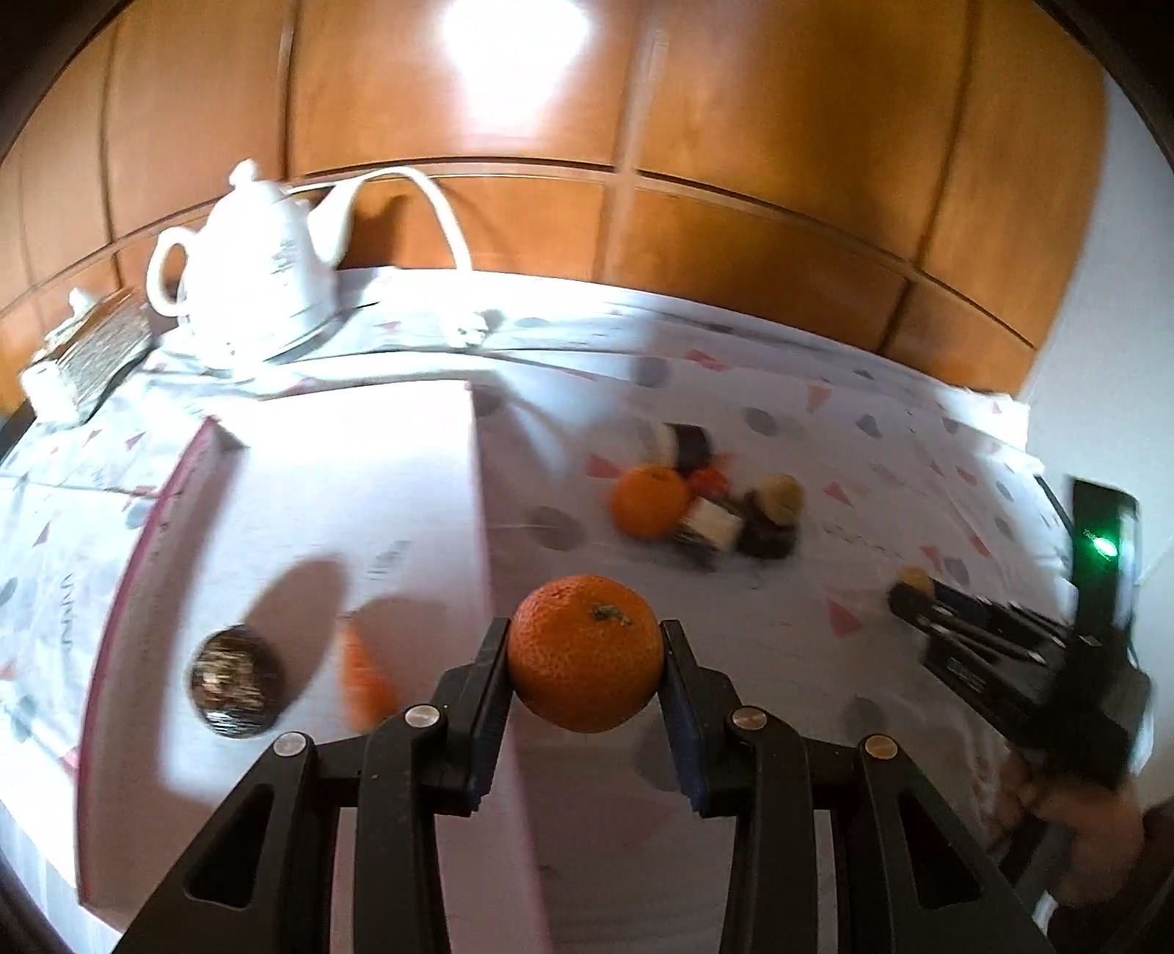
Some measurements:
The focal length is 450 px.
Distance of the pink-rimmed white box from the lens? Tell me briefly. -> The camera is 20.9 centimeters from the pink-rimmed white box.
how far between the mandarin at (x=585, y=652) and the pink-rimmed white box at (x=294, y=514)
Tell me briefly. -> approx 19.6 centimeters
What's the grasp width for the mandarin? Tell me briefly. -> Just about 3.7 centimeters.
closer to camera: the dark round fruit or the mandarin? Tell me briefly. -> Closer: the mandarin
